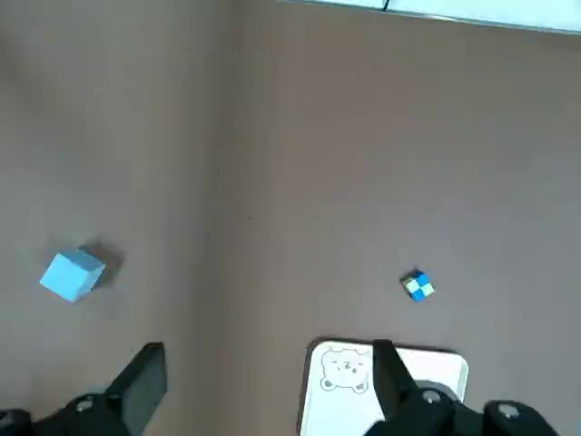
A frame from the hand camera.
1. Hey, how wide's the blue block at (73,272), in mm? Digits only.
74
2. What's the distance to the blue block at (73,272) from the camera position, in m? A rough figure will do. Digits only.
0.57
